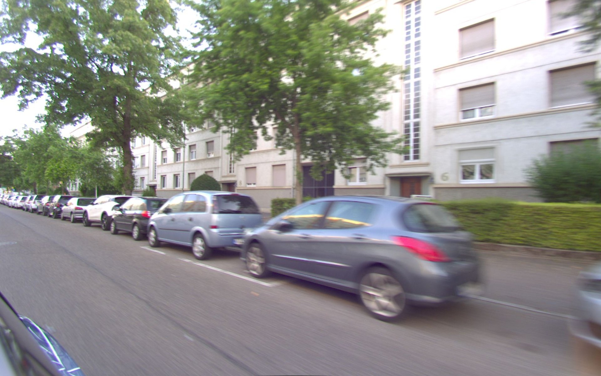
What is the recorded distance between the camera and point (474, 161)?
15.3 meters

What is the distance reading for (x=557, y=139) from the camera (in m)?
13.0

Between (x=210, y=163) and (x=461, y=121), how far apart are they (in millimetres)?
23299

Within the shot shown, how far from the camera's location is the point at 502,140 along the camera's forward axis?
14348 millimetres

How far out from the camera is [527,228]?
308 inches

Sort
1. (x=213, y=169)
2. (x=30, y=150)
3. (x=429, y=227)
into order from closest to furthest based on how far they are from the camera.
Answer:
(x=429, y=227)
(x=213, y=169)
(x=30, y=150)

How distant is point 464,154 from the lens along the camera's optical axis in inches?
614

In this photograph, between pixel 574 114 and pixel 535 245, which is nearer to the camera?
pixel 535 245

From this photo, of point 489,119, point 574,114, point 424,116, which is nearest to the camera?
point 574,114

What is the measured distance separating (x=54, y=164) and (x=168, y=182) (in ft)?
46.1

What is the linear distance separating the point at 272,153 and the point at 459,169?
14.0 metres

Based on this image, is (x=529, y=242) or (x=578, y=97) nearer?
(x=529, y=242)

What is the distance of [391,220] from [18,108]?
23.3m

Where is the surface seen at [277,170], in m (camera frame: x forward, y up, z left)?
(25.03, 1.25, 1.46)

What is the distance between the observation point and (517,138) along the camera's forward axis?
1398 cm

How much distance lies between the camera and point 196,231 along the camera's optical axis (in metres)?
7.37

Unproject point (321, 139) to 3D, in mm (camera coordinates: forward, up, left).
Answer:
(13128, 1938, -1052)

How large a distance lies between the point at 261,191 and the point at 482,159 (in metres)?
16.1

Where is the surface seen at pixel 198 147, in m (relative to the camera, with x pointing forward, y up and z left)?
(33.36, 4.12, 10.40)

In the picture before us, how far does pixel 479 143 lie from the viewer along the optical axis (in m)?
15.0

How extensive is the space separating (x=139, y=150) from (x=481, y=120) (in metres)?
43.1

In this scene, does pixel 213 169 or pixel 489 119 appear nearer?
pixel 489 119

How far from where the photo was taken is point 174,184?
37354 mm
